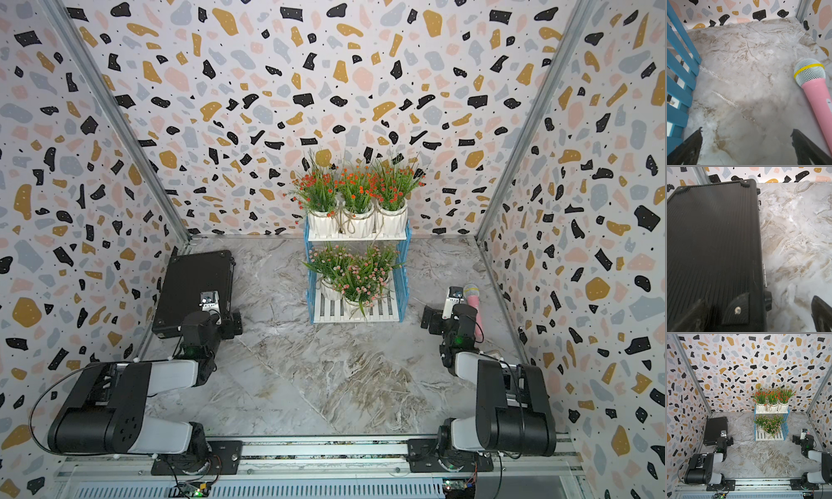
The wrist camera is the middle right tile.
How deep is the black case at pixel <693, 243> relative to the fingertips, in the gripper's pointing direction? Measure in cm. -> Approximately 7.1 centimeters.
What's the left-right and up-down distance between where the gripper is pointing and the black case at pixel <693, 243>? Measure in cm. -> Left 9.5 centimeters, then up 2.0 centimeters.
